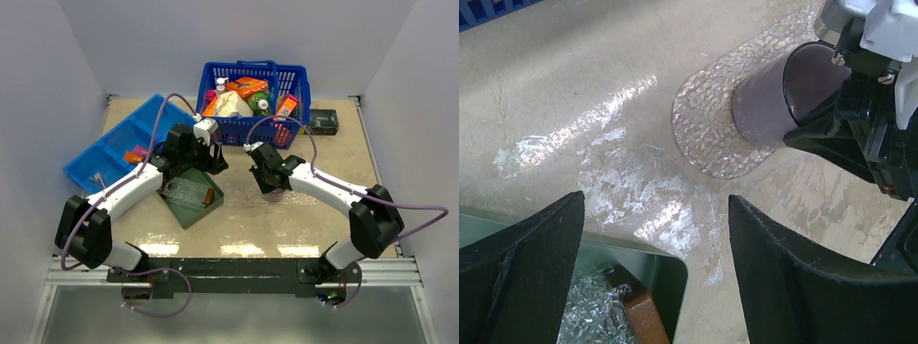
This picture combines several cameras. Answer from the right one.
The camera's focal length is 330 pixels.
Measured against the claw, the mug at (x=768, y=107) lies right.
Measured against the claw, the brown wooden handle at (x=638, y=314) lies left.
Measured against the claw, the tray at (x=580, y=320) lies left.
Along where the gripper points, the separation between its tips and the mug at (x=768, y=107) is 5.3 inches.
